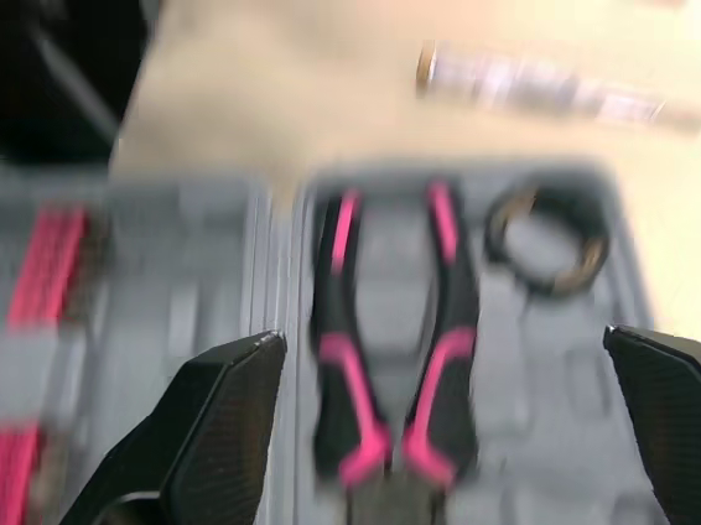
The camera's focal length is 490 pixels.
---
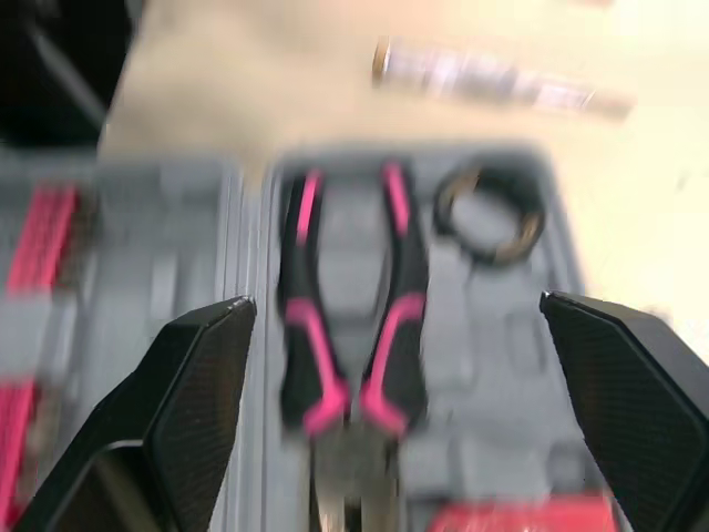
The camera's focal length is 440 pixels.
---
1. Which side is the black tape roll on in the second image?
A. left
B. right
B. right
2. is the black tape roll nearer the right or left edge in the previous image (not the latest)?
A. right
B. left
A. right
